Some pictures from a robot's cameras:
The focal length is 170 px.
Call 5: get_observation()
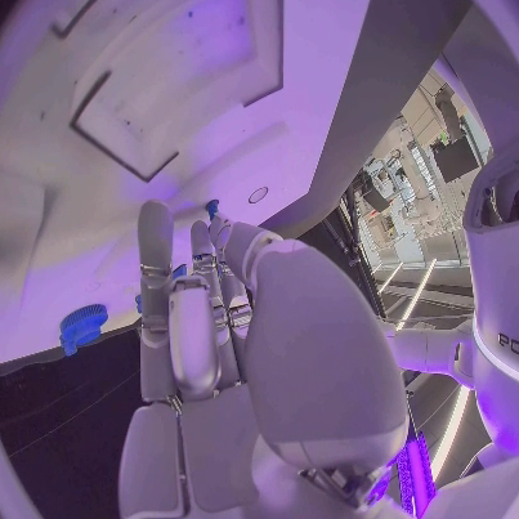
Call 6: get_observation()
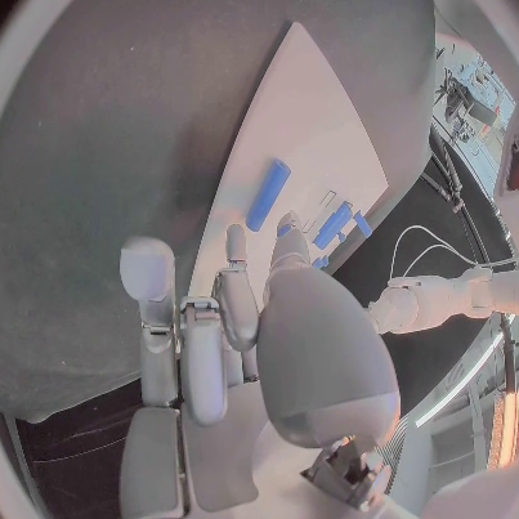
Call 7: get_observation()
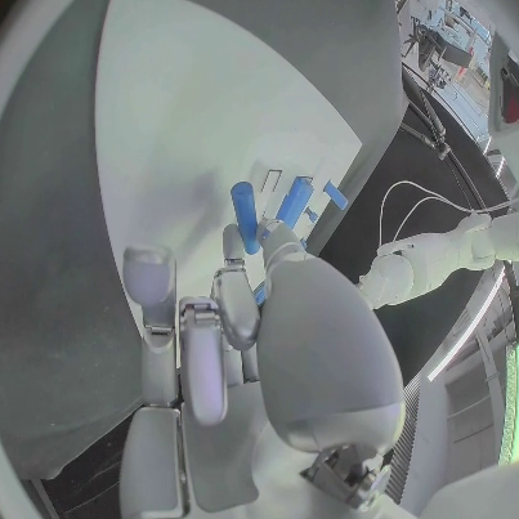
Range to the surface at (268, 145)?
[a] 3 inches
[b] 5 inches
[b]
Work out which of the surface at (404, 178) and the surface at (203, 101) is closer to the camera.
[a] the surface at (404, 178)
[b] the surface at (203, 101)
[b]
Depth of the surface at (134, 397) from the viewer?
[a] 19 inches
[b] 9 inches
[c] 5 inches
[b]
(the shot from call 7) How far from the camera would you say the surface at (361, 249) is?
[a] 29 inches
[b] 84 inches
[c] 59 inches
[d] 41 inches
[a]
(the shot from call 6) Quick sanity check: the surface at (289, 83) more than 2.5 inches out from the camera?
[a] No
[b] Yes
[b]
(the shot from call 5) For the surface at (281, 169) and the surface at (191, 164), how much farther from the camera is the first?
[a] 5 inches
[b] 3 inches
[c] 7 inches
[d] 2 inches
[b]
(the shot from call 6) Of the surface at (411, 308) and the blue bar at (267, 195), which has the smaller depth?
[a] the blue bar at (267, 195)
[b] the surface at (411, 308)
[a]
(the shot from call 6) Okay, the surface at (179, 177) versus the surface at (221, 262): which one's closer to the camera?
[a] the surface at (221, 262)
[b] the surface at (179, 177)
[b]
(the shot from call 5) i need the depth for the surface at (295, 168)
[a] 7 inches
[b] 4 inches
[a]
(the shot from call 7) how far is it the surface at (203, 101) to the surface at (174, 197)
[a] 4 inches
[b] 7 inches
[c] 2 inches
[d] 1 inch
[c]
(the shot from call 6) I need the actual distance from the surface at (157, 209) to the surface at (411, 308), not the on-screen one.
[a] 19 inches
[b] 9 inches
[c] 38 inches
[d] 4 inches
[a]
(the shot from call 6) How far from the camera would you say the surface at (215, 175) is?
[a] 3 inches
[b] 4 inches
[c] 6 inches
[b]
